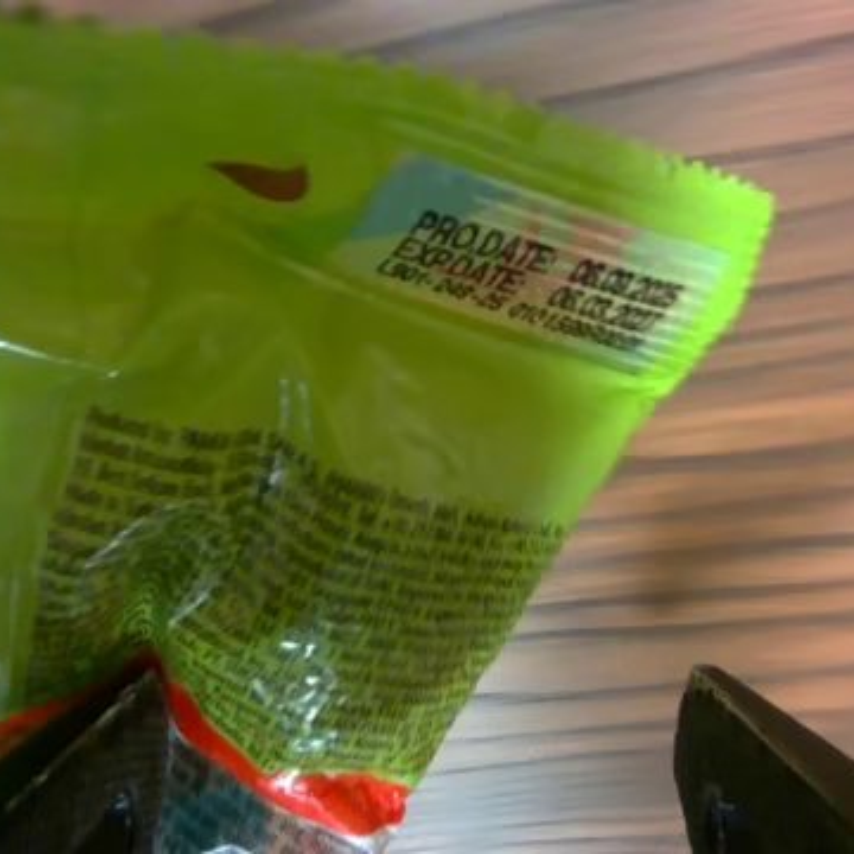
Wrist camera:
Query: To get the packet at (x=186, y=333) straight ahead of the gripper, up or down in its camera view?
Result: Move up in the image.
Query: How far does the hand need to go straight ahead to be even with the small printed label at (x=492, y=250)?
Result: Roughly 0.5 in ahead of the tips.
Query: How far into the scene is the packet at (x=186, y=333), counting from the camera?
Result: 3.3 in from the camera.
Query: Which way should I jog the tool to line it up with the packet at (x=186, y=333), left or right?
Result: Should be left.
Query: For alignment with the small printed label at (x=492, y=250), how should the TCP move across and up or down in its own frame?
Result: Move the gripper 0.3 in to the right and 2.1 in up.
